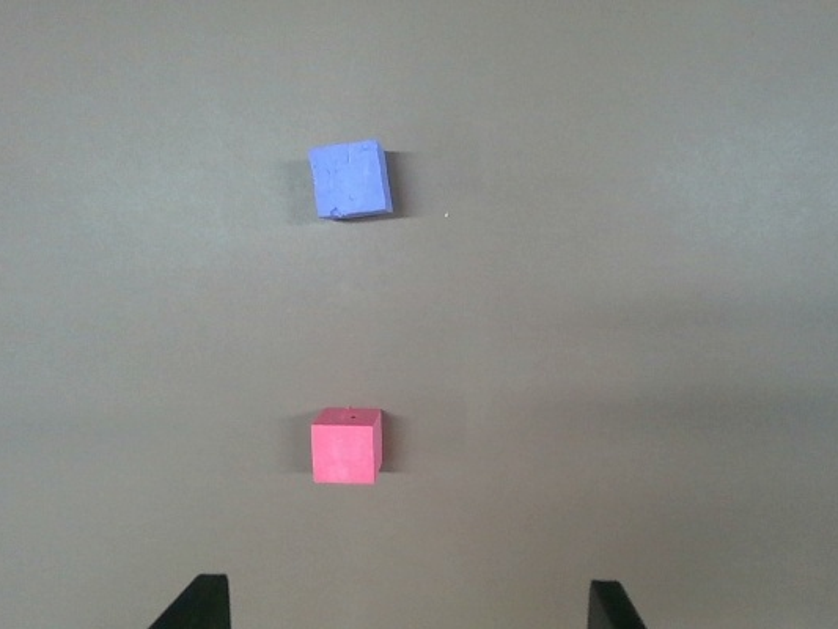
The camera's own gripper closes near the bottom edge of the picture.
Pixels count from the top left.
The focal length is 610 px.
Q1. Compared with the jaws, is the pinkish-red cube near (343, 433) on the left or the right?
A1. Left for the pinkish-red cube near (343, 433).

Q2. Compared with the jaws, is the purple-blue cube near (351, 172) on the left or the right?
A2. Left for the purple-blue cube near (351, 172).

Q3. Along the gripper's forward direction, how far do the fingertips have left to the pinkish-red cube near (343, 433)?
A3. 41.3 cm.

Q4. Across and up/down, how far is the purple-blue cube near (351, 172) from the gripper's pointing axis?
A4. Shift 7.5 cm to the left and 21.4 cm up.

